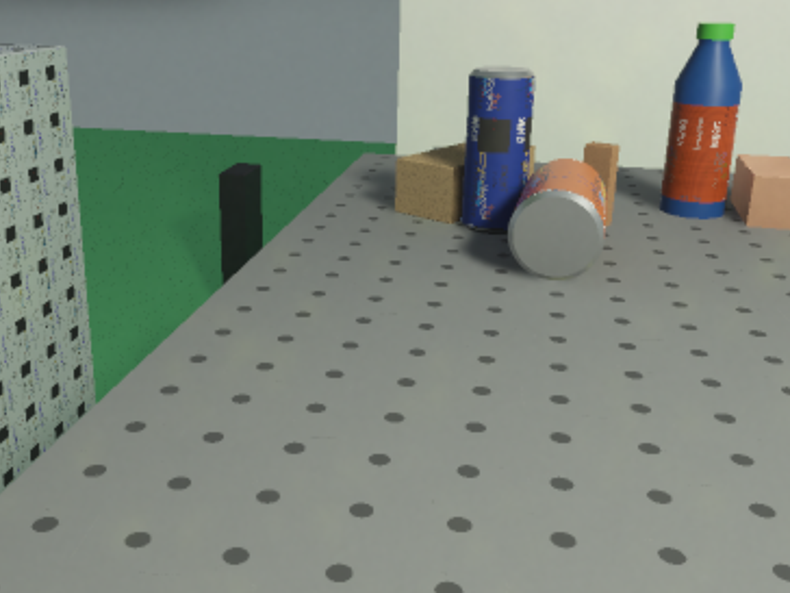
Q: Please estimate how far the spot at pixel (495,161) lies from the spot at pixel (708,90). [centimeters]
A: 20.6
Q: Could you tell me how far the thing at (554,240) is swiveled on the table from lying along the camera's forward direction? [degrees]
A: 13
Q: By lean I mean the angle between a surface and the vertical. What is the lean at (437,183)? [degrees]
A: 0
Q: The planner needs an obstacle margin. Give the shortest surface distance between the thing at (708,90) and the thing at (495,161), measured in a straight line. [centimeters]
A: 14.9
